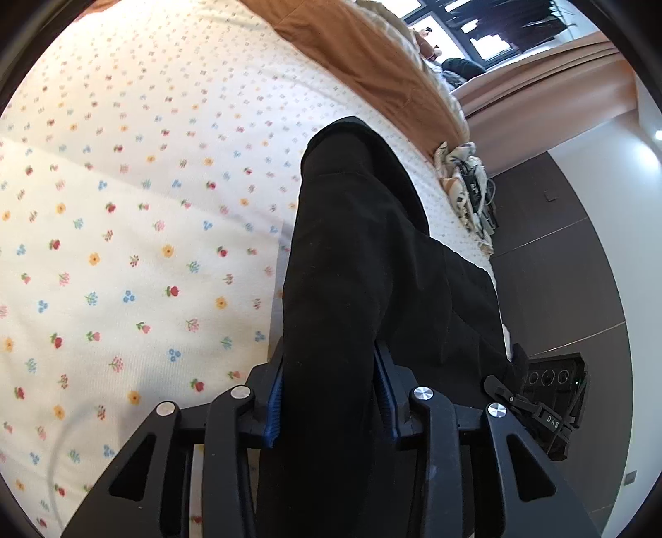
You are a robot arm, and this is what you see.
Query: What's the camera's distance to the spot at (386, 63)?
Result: 44.5 cm.
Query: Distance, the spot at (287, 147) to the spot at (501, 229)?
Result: 174.6 cm.
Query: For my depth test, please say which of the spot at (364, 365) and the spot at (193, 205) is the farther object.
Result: The spot at (193, 205).
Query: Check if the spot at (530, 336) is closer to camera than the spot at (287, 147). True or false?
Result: False.
